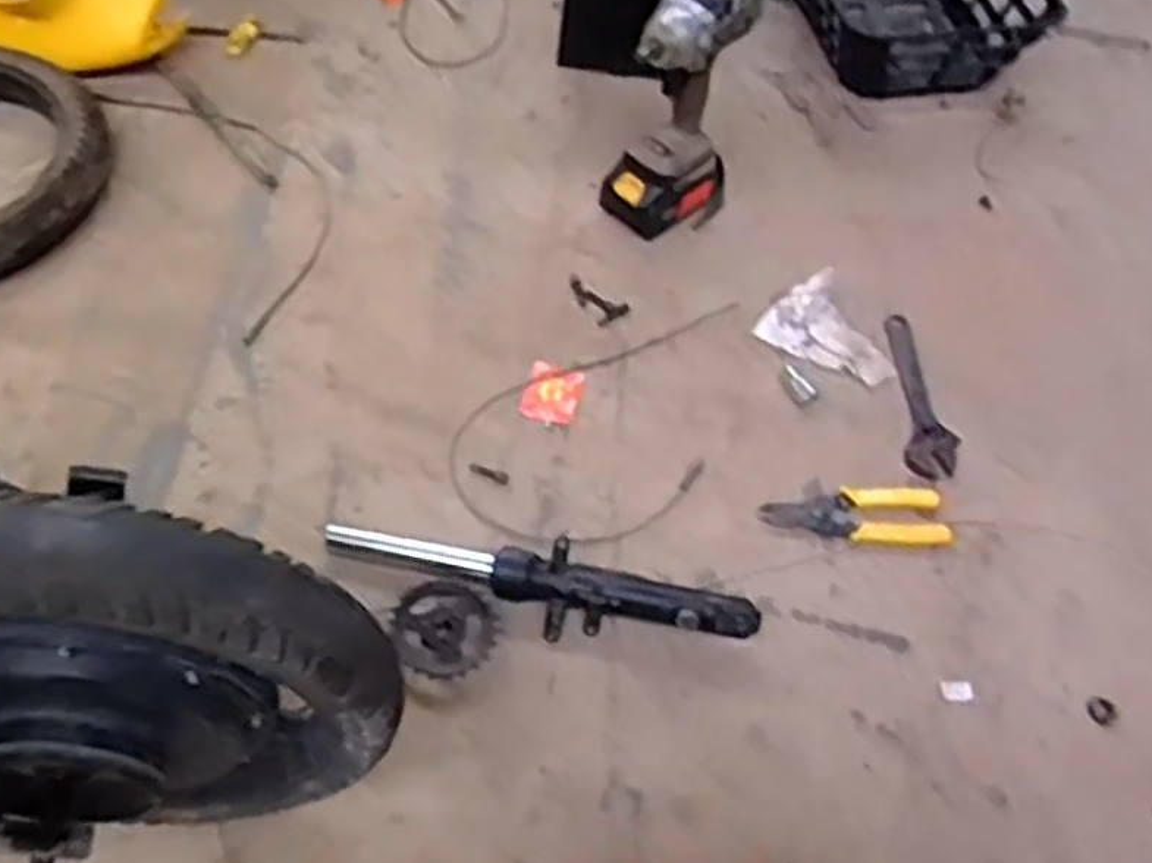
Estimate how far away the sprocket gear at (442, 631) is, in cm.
88.8
